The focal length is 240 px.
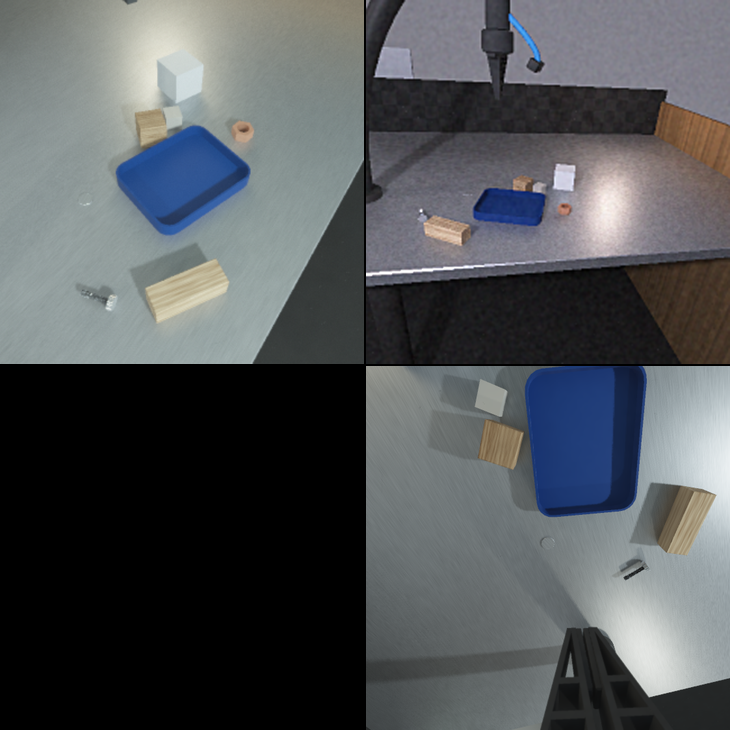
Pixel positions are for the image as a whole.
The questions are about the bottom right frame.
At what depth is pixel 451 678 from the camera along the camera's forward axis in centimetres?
53.8

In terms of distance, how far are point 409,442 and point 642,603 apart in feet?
1.492

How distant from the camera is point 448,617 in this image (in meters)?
0.455

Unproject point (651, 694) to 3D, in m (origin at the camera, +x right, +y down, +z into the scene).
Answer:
(0.254, 0.359, 0.588)

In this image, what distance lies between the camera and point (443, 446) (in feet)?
1.039

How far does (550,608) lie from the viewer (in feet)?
1.482

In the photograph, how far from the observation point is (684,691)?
212.6 cm

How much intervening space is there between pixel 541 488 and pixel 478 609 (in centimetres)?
25.5

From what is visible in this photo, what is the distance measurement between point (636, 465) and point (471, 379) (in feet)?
0.749

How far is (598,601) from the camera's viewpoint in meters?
0.447

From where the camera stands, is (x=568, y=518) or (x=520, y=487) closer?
(x=520, y=487)

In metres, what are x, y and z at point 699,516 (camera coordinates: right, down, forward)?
(0.213, -0.044, 0.337)

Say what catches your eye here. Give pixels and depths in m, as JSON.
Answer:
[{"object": "block", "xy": [500, 444], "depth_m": 0.278}, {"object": "coin", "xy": [548, 543], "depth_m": 0.385}, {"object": "tray", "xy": [585, 437], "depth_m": 0.313}, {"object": "bolt", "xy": [638, 571], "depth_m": 0.403}]

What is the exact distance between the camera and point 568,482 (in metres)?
0.340

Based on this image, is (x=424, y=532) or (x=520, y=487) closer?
(x=520, y=487)

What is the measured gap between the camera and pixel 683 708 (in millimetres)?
2250

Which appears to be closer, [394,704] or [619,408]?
[619,408]

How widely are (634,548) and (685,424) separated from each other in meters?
0.184
